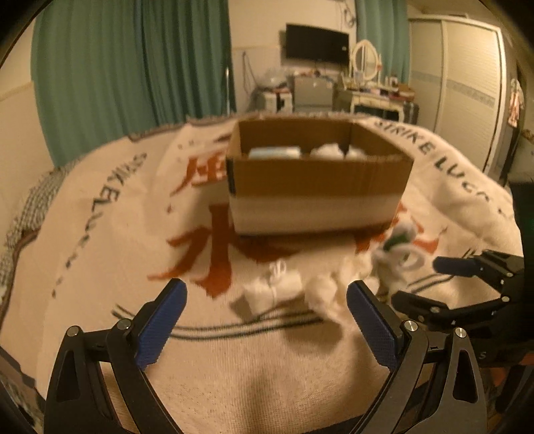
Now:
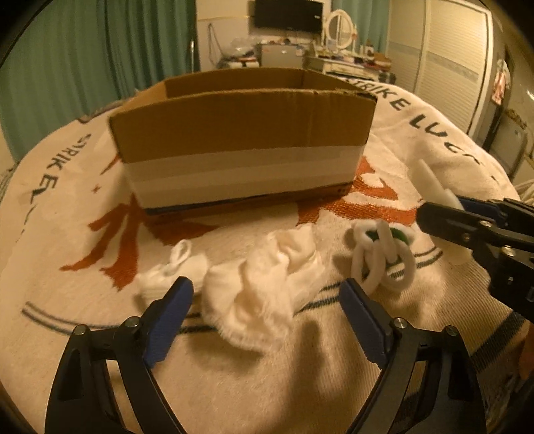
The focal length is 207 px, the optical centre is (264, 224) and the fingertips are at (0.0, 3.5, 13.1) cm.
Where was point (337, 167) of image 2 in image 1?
[383, 210]
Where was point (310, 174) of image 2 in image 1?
[366, 215]
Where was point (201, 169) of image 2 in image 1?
[295, 209]
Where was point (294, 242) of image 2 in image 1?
[362, 263]
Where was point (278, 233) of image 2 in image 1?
[351, 257]
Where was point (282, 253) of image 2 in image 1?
[356, 270]
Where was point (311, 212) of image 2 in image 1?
[364, 242]
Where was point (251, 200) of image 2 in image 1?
[323, 232]
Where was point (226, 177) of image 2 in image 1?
[312, 215]
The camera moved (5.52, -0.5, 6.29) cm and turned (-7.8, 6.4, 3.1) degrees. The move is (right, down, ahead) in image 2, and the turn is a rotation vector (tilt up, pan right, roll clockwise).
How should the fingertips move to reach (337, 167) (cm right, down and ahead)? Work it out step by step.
Match in image 1: (383, 210)
Lens distortion: too large to triangulate
Estimated depth ~ 17.2 cm
Right of the camera ~ 6.5 cm
Down from the camera ~ -5.1 cm
From the fingertips = (right, down, depth) - fingertips = (6.5, -5.1, 17.2) - (0.0, 3.5, 13.1) = (6.5, -8.6, 4.1) cm
Is that point where the fingertips would close? no
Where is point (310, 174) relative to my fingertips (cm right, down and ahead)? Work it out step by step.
Match in image 1: (366, 215)
Lens distortion: too large to triangulate
Estimated depth ~ 16.9 cm
Right of the camera ~ 3.9 cm
Down from the camera ~ -4.3 cm
From the fingertips = (right, down, depth) - fingertips = (3.9, -4.3, 16.9) - (0.0, 3.5, 13.1) = (3.9, -7.8, 3.8) cm
Is that point where the fingertips would close? no
